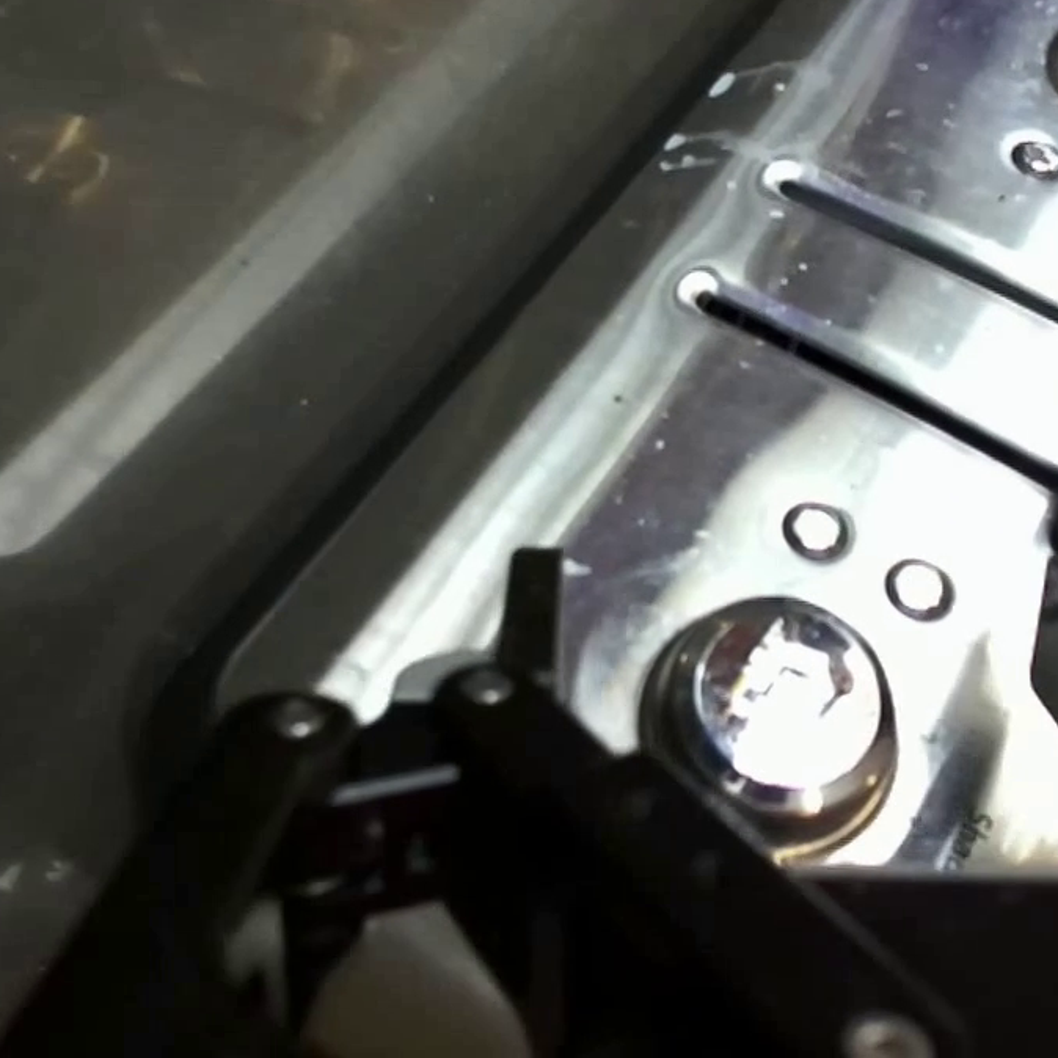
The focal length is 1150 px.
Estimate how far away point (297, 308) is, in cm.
20.1
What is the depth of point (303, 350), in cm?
20.7
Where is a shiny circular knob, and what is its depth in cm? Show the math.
Location: (765, 710)
Opposite edges: (684, 629), (880, 791)
Size in pixels = √((880 − 684)² + (791 − 629)²) = 254 px
Real size ≈ 3.8 cm
Distance from the camera = focal length × real size ÷ size in pixels = 1150 × 3.8 ÷ 254 = 17.2 cm
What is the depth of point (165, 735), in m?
0.195
